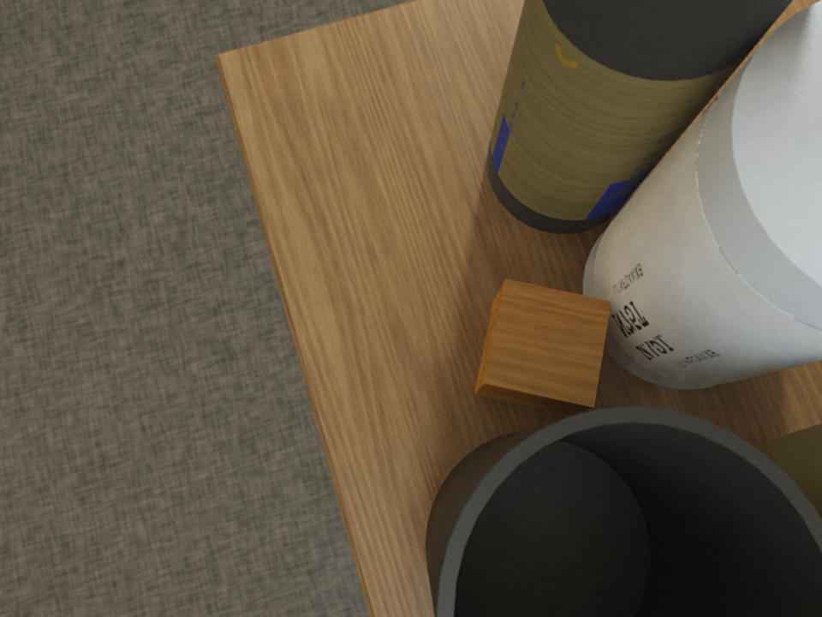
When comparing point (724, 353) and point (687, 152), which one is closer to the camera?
point (687, 152)

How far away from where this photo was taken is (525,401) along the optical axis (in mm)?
225

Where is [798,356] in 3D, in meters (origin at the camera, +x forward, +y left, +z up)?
(0.161, -0.091, -0.011)

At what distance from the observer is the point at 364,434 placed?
23.3 centimetres

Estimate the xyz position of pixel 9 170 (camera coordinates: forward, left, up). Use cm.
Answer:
(109.1, 63.6, 21.8)

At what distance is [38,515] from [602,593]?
983 mm

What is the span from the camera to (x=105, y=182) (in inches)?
42.77

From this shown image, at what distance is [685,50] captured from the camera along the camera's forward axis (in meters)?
0.137

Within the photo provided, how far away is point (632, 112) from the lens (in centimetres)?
16.2

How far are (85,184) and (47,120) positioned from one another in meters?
0.132

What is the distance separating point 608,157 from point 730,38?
5.3 cm

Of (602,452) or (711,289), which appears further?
(602,452)

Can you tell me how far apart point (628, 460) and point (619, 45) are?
0.117 m

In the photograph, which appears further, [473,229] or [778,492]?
[473,229]

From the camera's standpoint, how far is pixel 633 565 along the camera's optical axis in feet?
0.723

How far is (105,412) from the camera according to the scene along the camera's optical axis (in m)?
1.009

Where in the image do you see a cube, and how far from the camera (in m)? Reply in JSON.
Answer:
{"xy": [544, 348], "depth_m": 0.206}

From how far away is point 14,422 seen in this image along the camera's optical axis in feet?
3.300
